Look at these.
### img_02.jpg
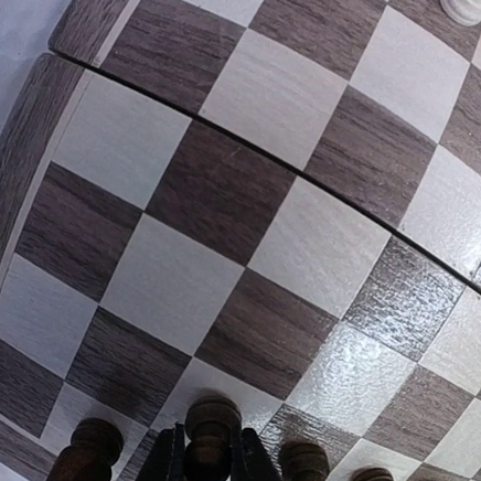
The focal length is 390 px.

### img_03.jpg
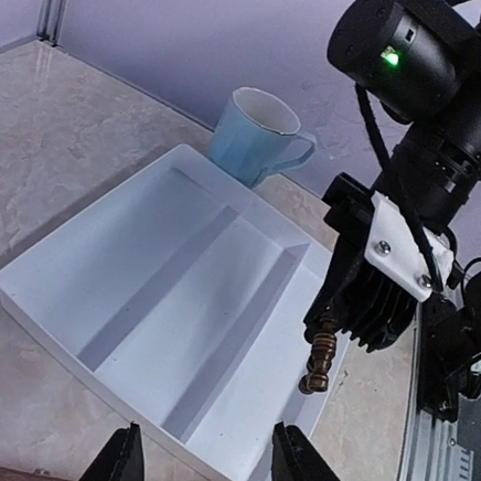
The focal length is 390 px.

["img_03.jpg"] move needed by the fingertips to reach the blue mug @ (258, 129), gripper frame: right: 57 mm, up: 32 mm, forward: 325 mm
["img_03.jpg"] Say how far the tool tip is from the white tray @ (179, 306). 252 mm
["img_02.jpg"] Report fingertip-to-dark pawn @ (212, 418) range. 10 mm
